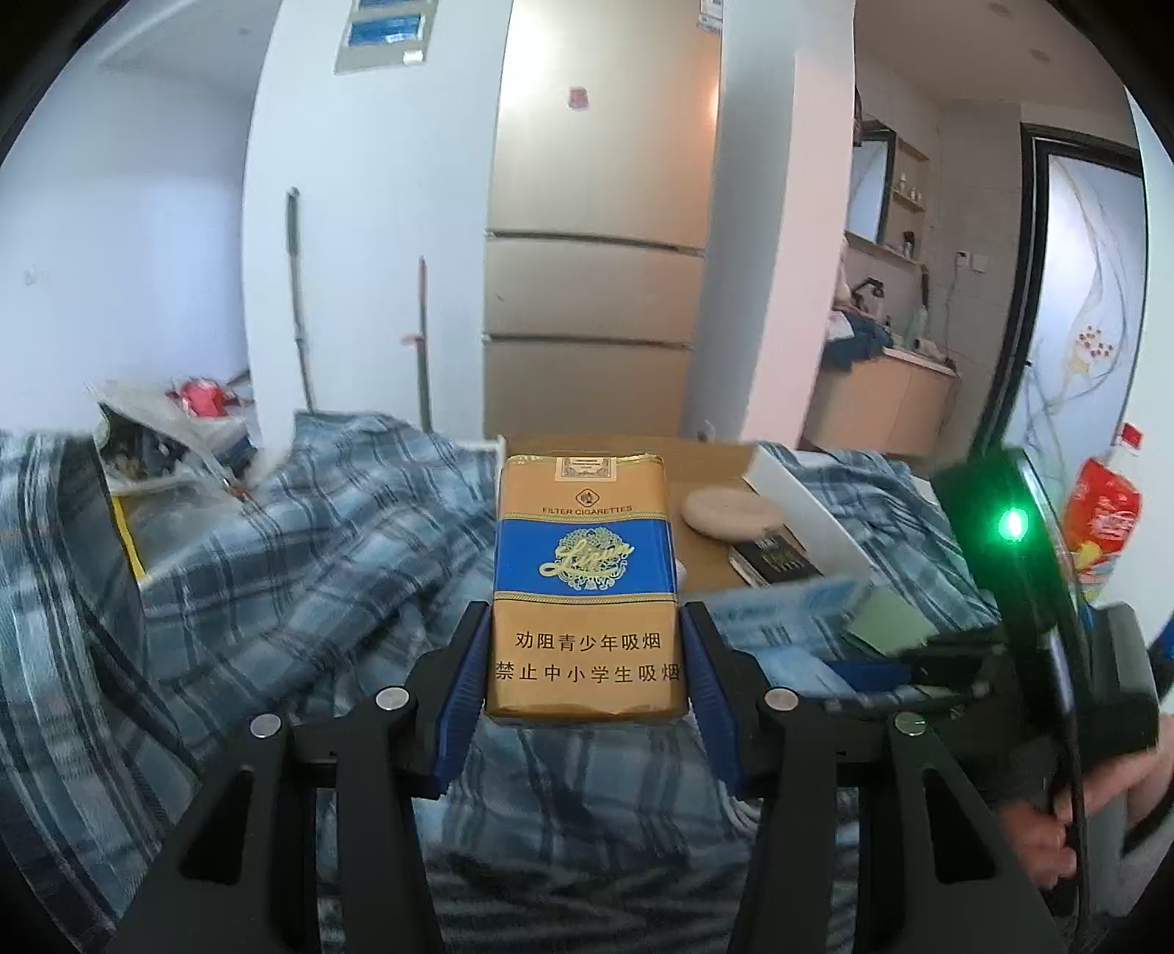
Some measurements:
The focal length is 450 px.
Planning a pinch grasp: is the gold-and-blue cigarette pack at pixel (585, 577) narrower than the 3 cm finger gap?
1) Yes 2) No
2) No

